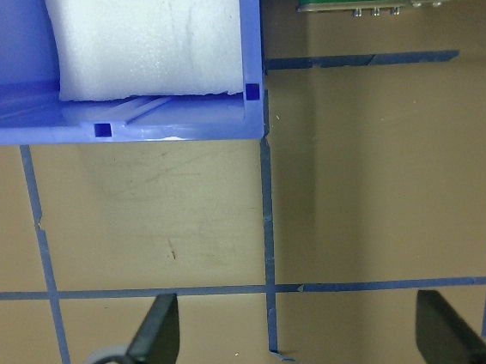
Operator: Please report the distance between the fingertips and the blue bin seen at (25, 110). Measure in mm. Return JSON.
Robot: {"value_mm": 264}
